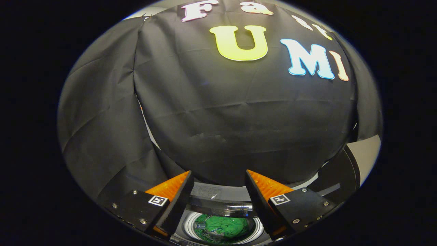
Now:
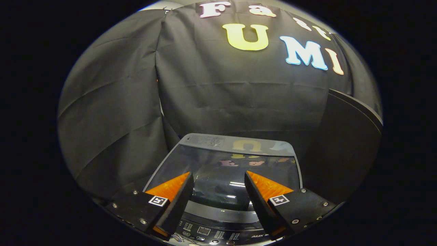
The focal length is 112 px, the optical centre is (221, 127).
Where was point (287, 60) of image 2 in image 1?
[290, 70]
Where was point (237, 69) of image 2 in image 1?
[231, 87]
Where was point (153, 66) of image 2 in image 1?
[133, 91]
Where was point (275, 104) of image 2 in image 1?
[276, 124]
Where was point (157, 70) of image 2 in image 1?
[138, 97]
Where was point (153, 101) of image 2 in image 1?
[142, 134]
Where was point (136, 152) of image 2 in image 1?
[137, 185]
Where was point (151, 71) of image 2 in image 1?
[132, 99]
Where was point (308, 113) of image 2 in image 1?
[312, 129]
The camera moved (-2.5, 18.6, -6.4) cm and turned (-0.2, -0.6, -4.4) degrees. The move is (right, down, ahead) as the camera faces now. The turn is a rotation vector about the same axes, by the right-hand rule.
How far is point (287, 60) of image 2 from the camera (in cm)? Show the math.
In image 1: (290, 70)
Lens distortion: too large to triangulate
Estimated depth ≈ 52.9 cm
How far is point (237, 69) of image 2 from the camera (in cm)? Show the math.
In image 1: (231, 87)
Lens distortion: too large to triangulate
Estimated depth ≈ 62.2 cm
